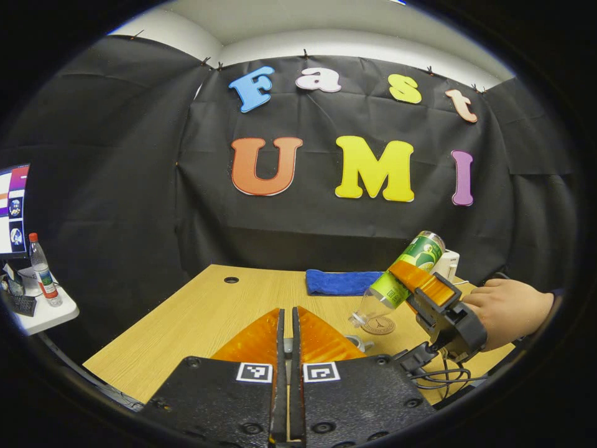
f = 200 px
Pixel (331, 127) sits 78.0 centimeters from the camera.
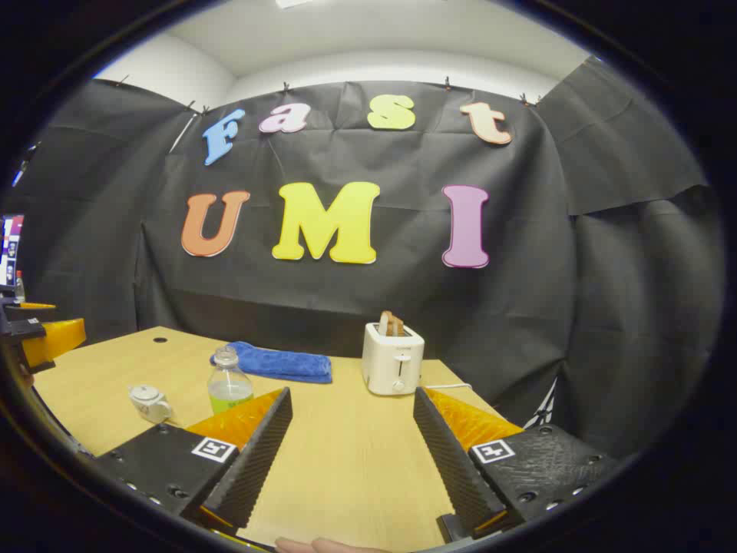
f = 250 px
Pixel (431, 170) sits 78.5 centimeters from the camera.
